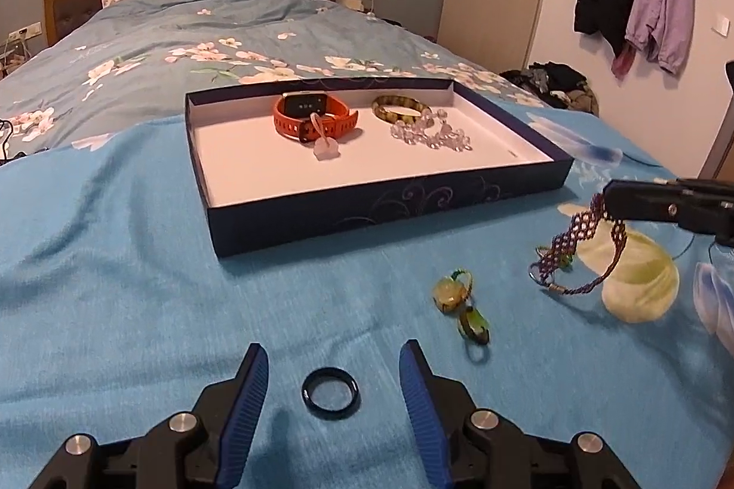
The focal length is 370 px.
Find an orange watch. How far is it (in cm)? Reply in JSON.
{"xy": [294, 108], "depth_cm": 31.1}
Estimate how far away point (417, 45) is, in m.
1.076
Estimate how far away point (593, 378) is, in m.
0.150
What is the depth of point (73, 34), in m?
1.084
